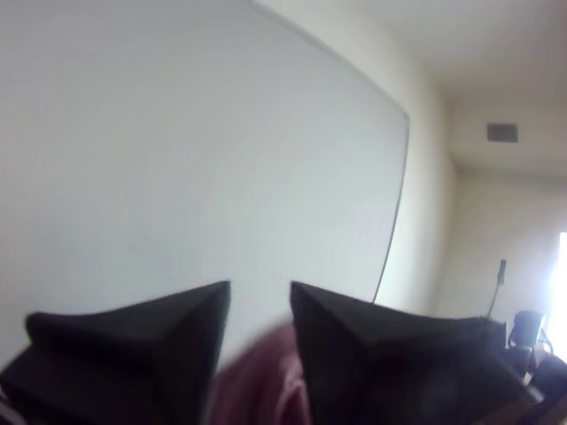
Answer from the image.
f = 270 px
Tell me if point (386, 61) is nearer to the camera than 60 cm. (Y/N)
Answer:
N
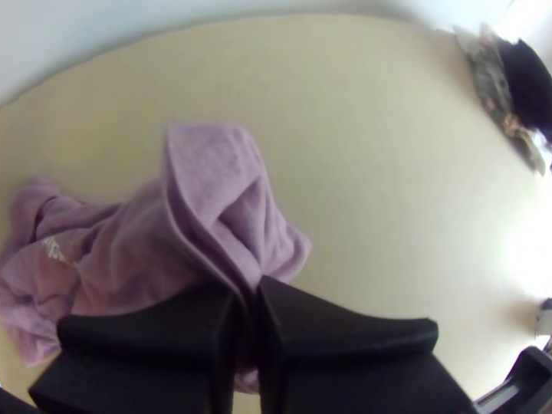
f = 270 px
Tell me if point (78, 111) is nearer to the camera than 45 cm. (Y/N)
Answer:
Y
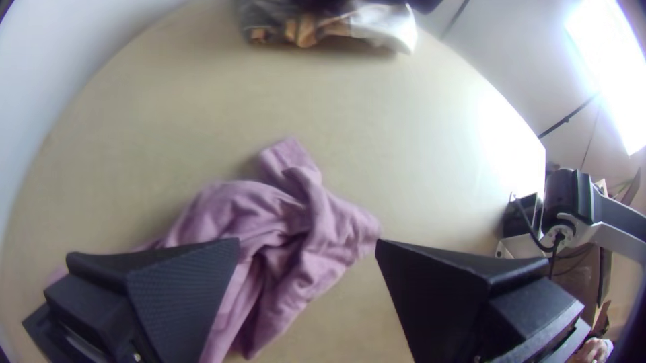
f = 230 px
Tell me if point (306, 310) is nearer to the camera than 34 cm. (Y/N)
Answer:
Y
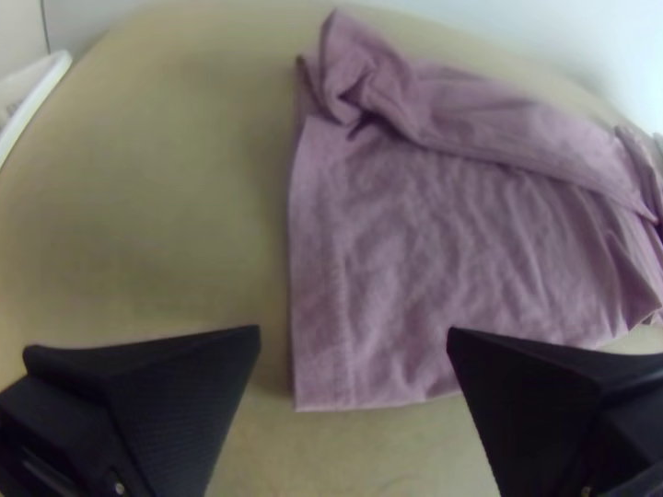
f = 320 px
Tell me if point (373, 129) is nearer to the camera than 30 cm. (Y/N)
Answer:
Y
